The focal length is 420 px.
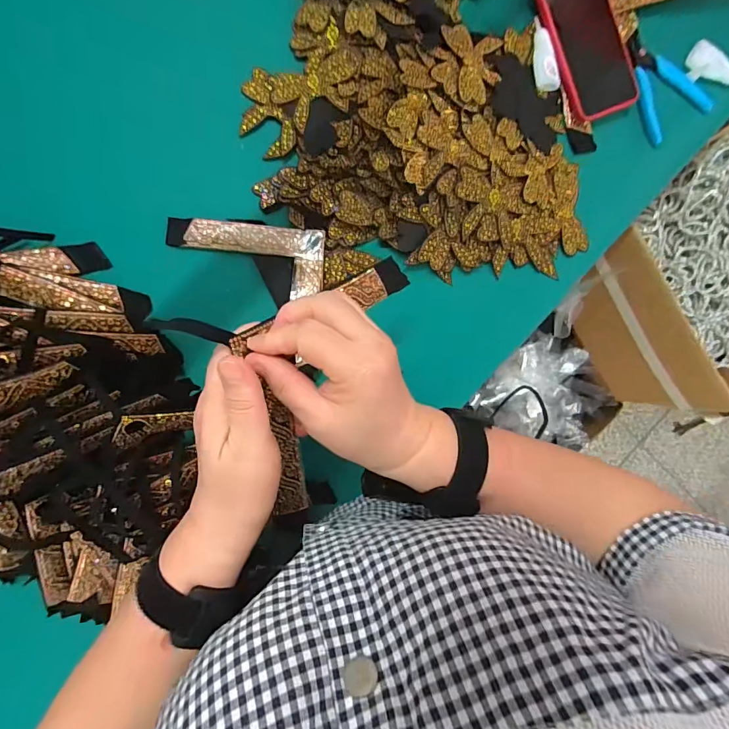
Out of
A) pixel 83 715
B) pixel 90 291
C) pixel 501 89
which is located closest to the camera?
pixel 83 715

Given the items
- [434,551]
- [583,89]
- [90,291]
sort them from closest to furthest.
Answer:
[434,551] → [90,291] → [583,89]

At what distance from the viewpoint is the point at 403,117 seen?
0.42 meters

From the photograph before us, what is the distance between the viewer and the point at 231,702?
16.8 centimetres

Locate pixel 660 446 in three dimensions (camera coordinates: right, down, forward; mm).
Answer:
(858, 238, 1258)

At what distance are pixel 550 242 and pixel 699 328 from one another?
460 mm

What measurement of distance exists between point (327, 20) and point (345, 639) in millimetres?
550

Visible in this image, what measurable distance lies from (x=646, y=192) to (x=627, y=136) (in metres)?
0.07

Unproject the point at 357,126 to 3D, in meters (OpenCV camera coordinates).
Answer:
(-0.008, -0.242, 0.428)

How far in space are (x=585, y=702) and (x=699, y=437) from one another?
1453mm

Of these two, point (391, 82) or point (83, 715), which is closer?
point (83, 715)

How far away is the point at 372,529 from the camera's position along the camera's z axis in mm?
246

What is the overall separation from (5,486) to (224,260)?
10.87 inches

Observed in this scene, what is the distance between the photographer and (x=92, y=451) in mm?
346

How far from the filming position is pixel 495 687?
15.8 centimetres

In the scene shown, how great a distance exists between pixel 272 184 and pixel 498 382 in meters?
0.65

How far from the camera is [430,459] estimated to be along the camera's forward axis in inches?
9.96

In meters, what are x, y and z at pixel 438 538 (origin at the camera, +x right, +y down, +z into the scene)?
(0.036, 0.086, 0.211)

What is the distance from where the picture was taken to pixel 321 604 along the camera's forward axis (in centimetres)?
20.0

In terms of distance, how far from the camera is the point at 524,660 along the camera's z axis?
0.527ft

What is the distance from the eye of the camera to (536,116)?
481mm

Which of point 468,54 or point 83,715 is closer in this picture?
point 83,715

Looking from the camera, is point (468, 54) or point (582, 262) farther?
point (582, 262)
